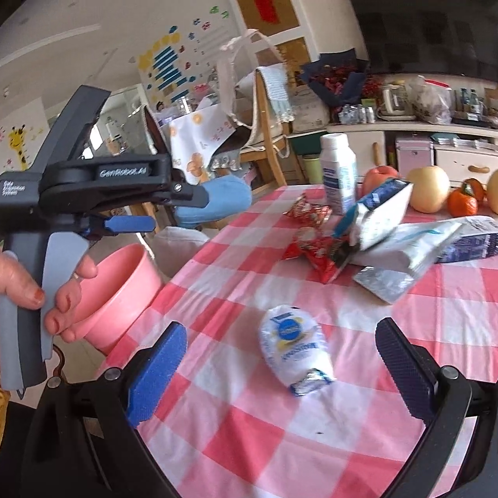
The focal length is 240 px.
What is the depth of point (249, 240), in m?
0.403
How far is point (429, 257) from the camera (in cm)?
18.5
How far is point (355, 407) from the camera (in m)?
0.155
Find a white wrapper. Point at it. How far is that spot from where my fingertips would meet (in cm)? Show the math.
Where the fingertips would meet: at (282, 321), depth ≈ 12.9 cm
White wrapper: at (296, 352), depth ≈ 18.9 cm
Ahead = object depth − fingertip depth = 18.9 − 12.9 = 6.0 cm
Right of the fingertips ≈ 1.2 cm
Down from the fingertips ≈ 4.6 cm
Distance = √(ahead² + right² + down²) = √(6.0² + 1.2² + 4.6²) = 7.7 cm
